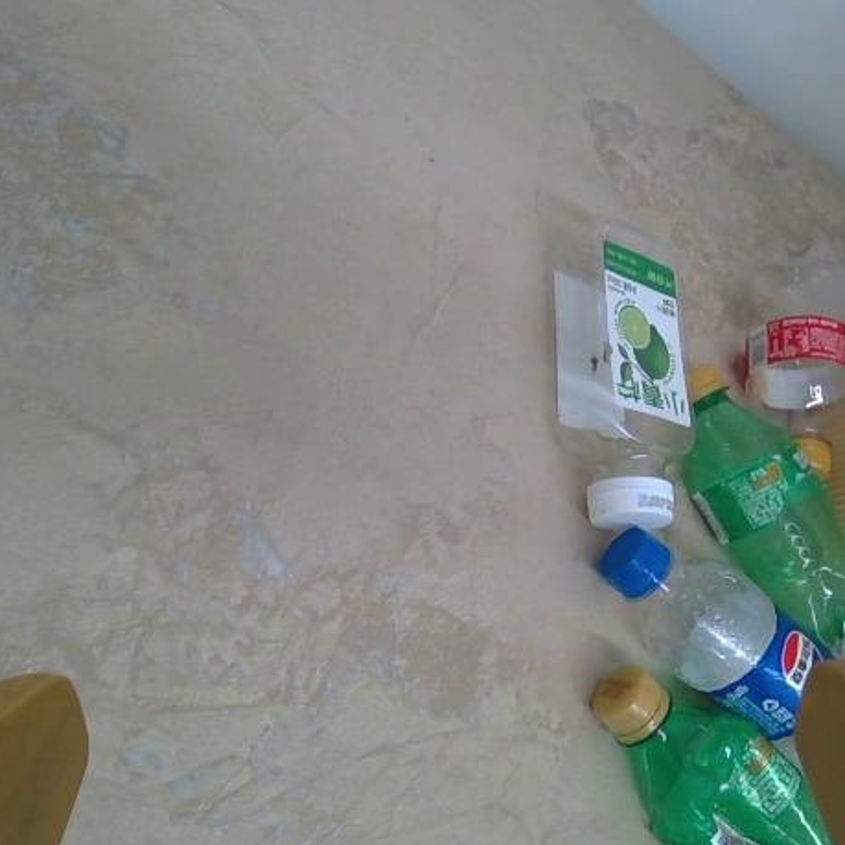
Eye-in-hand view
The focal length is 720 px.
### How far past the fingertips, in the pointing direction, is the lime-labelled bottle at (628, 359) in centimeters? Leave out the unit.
26.2

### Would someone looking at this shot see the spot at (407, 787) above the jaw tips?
No.

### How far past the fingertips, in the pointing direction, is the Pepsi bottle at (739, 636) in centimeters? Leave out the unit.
18.3

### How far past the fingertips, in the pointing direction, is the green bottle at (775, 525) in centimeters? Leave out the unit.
24.4

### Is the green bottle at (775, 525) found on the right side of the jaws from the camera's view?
Yes.

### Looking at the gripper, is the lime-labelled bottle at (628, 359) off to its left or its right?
right

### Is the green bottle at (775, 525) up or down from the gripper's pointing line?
down

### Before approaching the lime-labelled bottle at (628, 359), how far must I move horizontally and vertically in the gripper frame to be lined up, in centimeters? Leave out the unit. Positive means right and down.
9.5, 4.7

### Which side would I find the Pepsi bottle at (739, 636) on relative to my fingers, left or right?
right

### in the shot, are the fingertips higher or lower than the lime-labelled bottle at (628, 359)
Lower.

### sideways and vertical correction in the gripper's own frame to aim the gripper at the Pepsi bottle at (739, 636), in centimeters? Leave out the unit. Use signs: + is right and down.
14.0, 15.1

